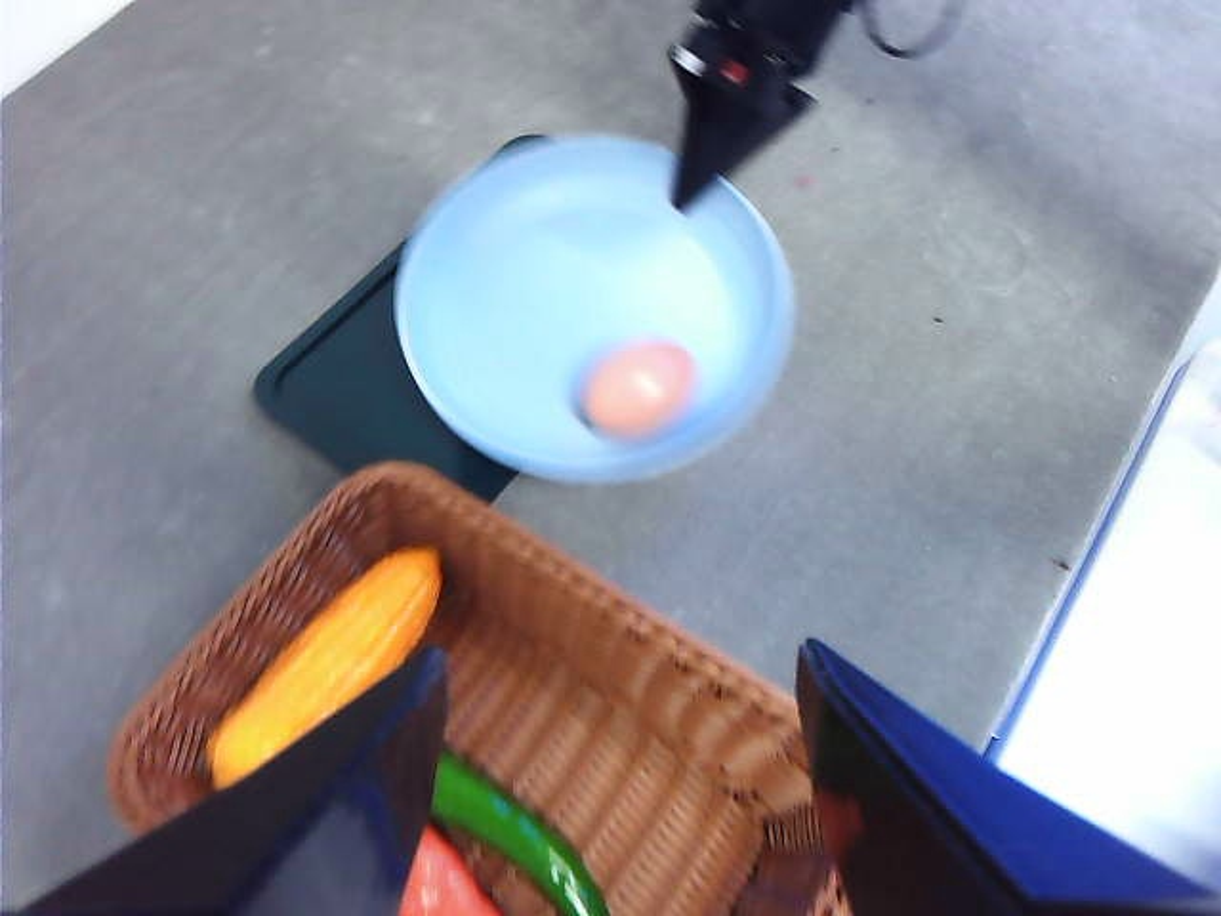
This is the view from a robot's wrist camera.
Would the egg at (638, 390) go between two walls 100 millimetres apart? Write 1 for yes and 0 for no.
1

